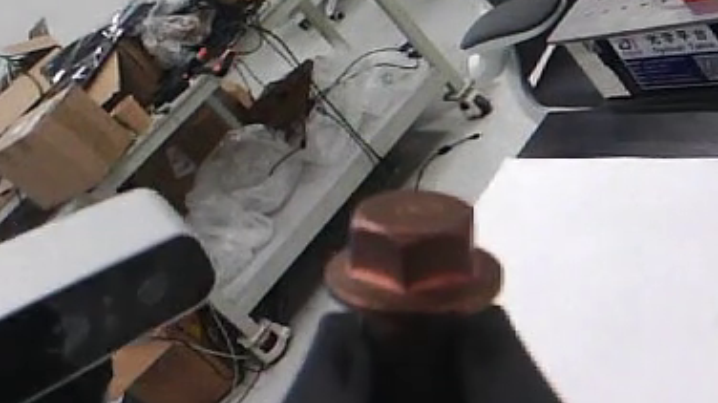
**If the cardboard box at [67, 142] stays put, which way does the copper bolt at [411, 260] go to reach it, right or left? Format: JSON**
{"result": "left"}

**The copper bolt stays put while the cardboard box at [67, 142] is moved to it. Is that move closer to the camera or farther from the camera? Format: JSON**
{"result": "closer"}

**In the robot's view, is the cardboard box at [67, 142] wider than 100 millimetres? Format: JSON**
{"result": true}

